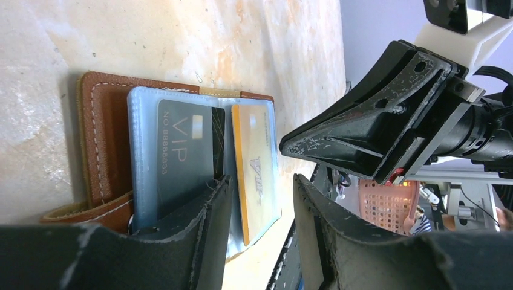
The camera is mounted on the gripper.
Operator: Making a collage where they overlap and the real depth order is kept, which of the gold card at (254, 174) or the grey credit card at (184, 157) goes in front?
Robot: the grey credit card
Operator: Towing the gold card at (254, 174) and the grey credit card at (184, 157) away from the lens together, is the grey credit card at (184, 157) the trailing one?
Robot: yes
